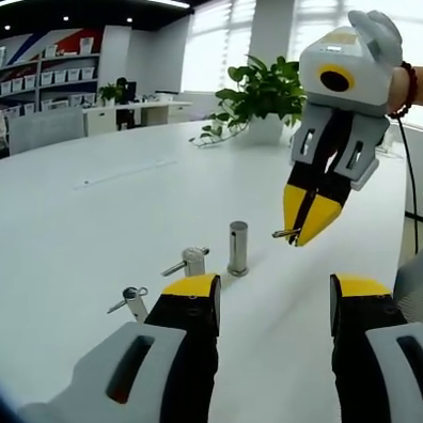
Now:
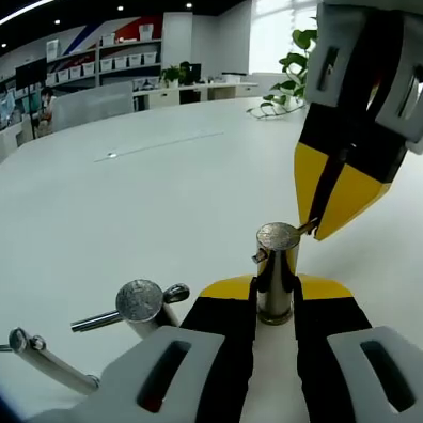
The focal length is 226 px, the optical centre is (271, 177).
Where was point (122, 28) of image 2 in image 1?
[64, 39]
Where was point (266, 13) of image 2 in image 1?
[202, 31]
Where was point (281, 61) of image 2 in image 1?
[218, 94]
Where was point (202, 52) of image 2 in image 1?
[137, 69]
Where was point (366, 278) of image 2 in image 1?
[286, 250]
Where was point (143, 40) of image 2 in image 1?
[83, 53]
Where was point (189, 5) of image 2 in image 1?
[129, 20]
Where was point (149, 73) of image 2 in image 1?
[85, 89]
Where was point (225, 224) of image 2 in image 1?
[200, 229]
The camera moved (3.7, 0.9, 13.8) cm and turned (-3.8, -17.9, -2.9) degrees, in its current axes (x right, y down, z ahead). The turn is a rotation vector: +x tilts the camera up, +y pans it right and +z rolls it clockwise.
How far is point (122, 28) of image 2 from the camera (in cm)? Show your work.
Match in image 1: (64, 39)
Lens distortion: too large to triangulate
Depth ≈ 338.4 cm
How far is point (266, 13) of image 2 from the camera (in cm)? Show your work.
Match in image 1: (202, 31)
Lens distortion: too large to triangulate
Depth ≈ 321.0 cm
